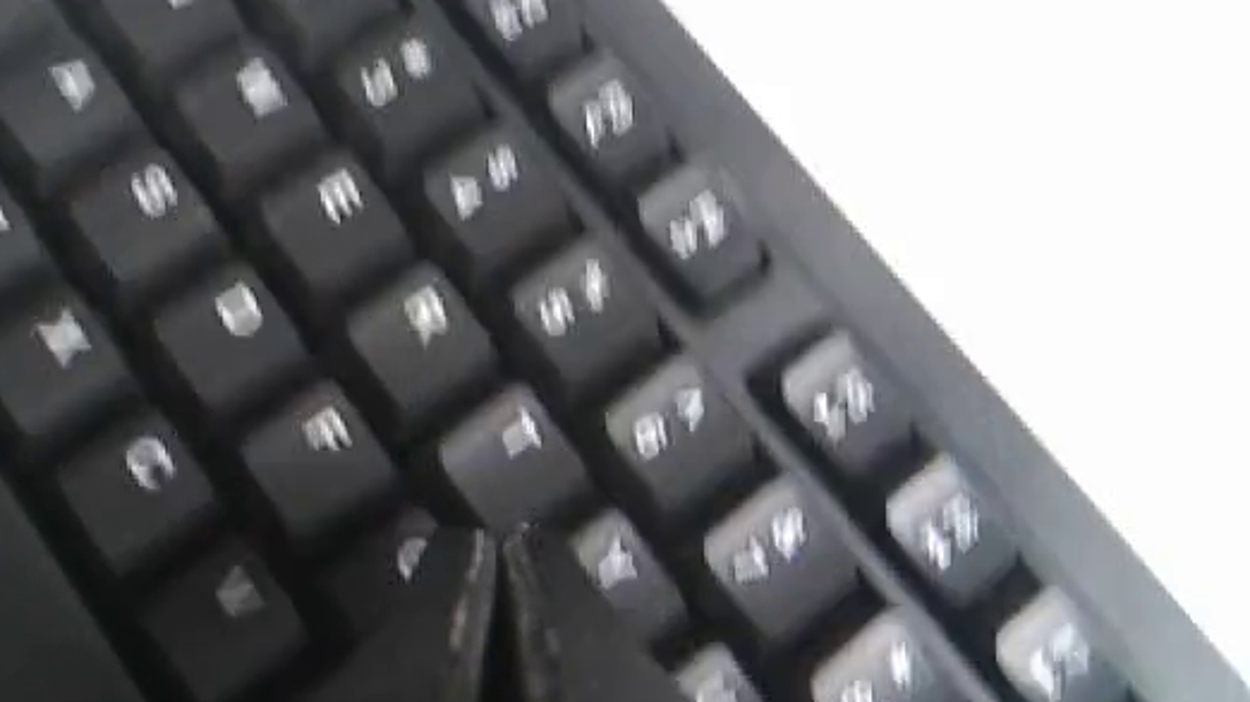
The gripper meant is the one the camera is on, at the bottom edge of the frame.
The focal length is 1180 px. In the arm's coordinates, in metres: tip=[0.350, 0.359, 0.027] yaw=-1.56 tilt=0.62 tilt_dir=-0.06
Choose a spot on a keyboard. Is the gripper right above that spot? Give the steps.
Keyboard: at (231, 207)
Spot straight below the gripper: (484, 676)
Error right in the image ≈ -0.033 m
Error up in the image ≈ 0.058 m
Image right, in the arm's axes = (cos(yaw), sin(yaw)) = (cos(-1.56), sin(-1.56)) = (0.011, -1.000)
Image up, in the arm's axes = (-sin(yaw), cos(yaw)) = (1.000, 0.011)
Move = error right * image right + error up * image up = -0.033 * (0.011, -1.000) + 0.058 * (1.000, 0.011) = (0.058, 0.034) m
New position = tip + move = (0.350, 0.359) + (0.058, 0.034) = (0.408, 0.393) m
Distance to move = sqrt(0.058^2 + 0.034^2) = 0.067 m
Lined up (within 0.02 m)? 0.067 >= 0.02, so no
